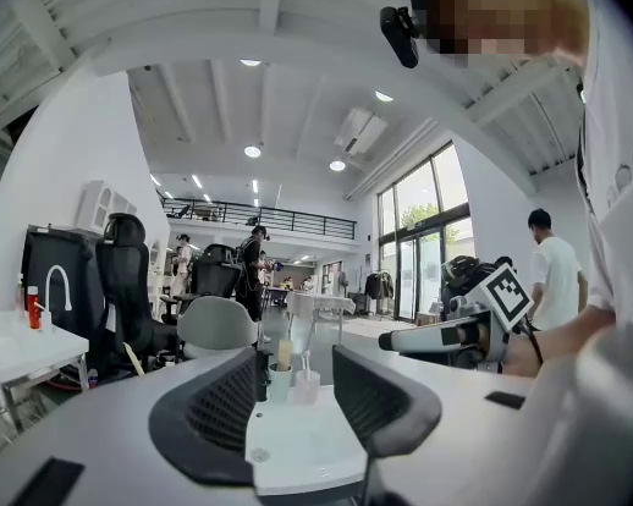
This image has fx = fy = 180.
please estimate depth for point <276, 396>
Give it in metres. 0.5 meters
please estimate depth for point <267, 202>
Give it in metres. 6.1 meters
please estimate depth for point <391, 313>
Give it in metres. 5.1 meters
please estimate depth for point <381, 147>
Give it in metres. 5.1 meters
